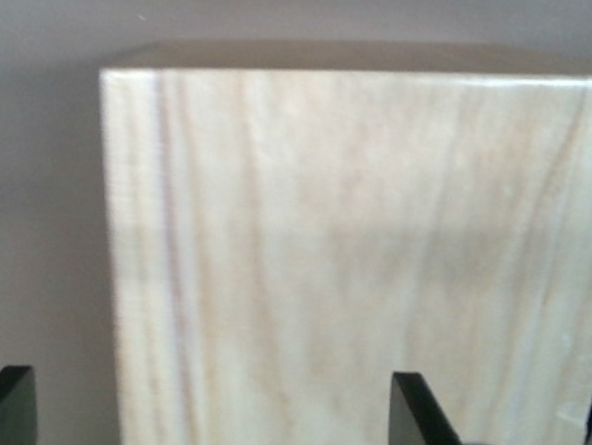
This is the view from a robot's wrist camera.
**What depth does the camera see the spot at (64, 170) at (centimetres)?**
Roughly 50.2 cm

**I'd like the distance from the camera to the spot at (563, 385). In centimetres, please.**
Roughly 34.2 cm

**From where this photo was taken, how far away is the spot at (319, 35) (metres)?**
Roughly 0.472 m

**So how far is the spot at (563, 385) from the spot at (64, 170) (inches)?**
Roughly 15.8 in

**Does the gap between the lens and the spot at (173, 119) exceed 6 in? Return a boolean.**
True

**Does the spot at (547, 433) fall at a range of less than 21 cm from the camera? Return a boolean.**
False

